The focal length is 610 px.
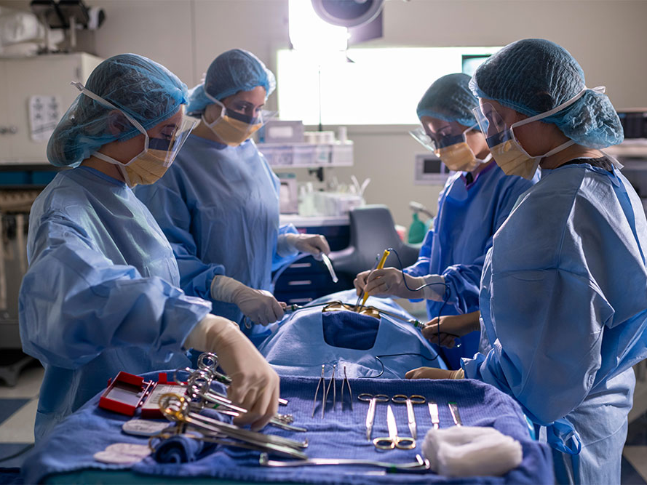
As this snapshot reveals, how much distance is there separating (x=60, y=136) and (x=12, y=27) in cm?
278

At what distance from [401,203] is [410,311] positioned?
149 centimetres

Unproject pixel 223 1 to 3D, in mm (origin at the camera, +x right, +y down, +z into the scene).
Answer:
(-676, -1626, 4106)

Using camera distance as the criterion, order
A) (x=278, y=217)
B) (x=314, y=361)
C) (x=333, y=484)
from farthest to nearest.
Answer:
(x=278, y=217) > (x=314, y=361) > (x=333, y=484)

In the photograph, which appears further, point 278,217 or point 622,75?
point 622,75

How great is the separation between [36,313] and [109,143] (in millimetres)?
472

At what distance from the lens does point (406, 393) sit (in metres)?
1.17

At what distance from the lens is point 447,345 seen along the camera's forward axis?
5.77ft

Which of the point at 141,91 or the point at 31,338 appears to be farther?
the point at 141,91

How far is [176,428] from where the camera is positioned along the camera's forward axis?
96 cm

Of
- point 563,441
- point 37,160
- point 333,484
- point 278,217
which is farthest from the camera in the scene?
point 37,160

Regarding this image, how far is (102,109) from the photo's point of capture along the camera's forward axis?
1.32 m

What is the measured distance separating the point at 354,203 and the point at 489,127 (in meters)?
1.69

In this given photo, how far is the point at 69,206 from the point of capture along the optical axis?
1.20 meters

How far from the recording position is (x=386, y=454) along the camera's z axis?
95 centimetres

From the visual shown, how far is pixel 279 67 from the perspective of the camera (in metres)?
4.20

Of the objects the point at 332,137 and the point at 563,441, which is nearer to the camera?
the point at 563,441

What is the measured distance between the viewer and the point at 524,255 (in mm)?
1178

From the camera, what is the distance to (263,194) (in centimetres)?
208

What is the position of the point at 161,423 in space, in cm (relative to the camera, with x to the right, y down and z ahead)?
(-27, 30, 101)

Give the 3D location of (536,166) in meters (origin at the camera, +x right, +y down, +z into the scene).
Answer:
(0.47, -0.17, 1.34)

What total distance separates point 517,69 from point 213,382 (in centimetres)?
89

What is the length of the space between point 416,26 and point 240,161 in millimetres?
2490
